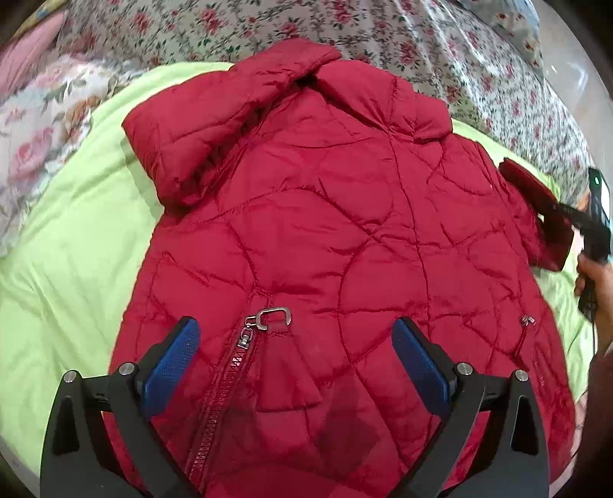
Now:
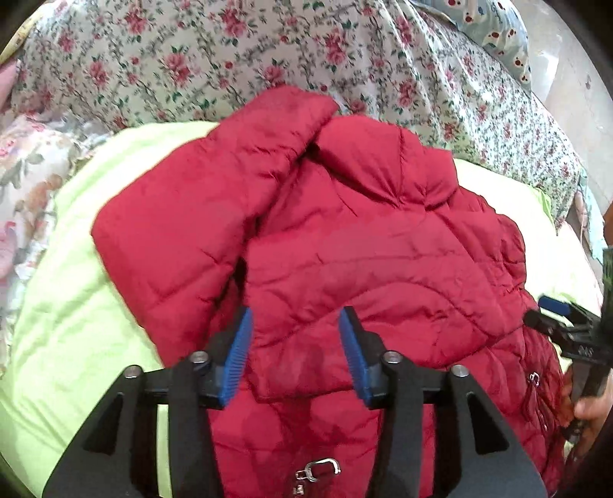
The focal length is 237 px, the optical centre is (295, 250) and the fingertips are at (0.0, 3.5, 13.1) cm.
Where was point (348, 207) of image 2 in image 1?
[339, 121]
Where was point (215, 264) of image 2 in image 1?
[219, 124]
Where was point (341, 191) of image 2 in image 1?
[334, 111]
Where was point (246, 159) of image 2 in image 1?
[256, 77]
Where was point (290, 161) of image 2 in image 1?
[290, 78]
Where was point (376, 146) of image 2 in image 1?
[368, 82]
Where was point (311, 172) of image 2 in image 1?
[309, 94]
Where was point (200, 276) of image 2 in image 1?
[206, 128]
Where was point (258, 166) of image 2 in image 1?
[264, 79]
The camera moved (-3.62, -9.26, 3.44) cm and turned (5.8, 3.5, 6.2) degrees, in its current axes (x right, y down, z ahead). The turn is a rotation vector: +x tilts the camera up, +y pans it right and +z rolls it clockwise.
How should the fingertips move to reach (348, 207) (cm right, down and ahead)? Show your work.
In image 1: (339, 121)
Lens distortion: too large to triangulate
Depth ≈ 24.9 cm
Right of the camera ≈ 5.7 cm
Down from the camera ≈ -4.7 cm
Offset = (right, down, depth) − fingertips = (5.7, -4.7, 24.9) − (0.0, 3.5, 13.1) = (5.7, -8.2, 11.8) cm
Between the fingers? no
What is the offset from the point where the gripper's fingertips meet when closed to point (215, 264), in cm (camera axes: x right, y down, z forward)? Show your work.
In image 1: (219, 124)
Lens distortion: too large to triangulate
Depth ≈ 14.9 cm
Right of the camera ≈ -5.3 cm
Down from the camera ≈ 0.9 cm
Offset = (right, down, depth) − fingertips = (-5.3, 0.9, 14.9) − (0.0, 3.5, 13.1) = (-5.3, -2.6, 1.8) cm
Between the fingers? no
